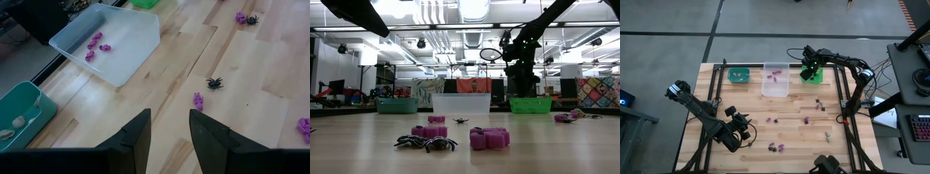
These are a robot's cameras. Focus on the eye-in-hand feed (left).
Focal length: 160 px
Left/right offset of the teal bin @ [29, 104] with respect to the end effector in centimeters? Tell me briefly.
Answer:
Looks like 32.2 cm to the left.
What's the depth to the teal bin @ [29, 104] in centimeters? Tell me briefly.
Answer:
37.9 cm from the camera.
